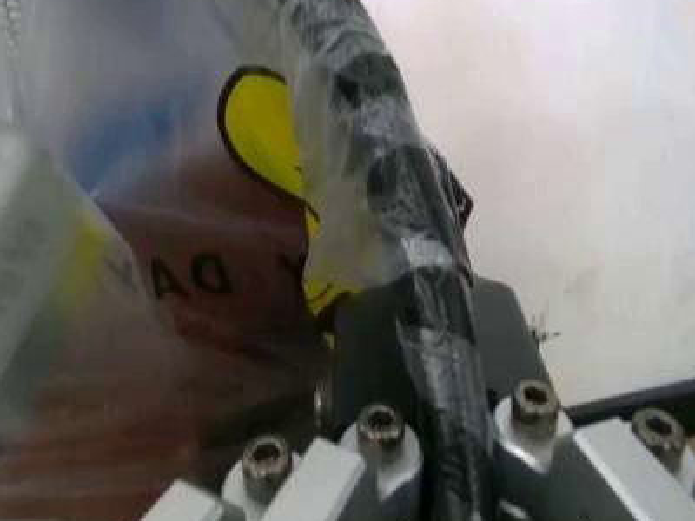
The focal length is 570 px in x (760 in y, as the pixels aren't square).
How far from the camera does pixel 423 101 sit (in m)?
0.42

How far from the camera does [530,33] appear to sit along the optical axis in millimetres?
413

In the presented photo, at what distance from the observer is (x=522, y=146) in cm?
44.5

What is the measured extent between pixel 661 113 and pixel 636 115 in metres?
0.02

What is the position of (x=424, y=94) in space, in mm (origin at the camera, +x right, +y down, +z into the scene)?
(58, -93, 422)

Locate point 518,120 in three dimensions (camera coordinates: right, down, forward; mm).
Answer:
(132, -81, 436)

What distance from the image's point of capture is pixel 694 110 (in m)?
0.45

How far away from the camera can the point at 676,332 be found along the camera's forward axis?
20.63 inches

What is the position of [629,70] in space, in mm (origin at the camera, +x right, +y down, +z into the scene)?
(216, -109, 430)

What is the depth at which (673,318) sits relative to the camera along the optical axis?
1.699 feet

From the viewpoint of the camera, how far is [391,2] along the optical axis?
39.7 centimetres

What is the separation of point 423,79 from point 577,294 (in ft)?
0.69

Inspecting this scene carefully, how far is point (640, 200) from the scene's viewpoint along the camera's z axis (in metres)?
0.47

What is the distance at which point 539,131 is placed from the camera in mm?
441

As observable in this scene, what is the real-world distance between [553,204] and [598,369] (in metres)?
0.15
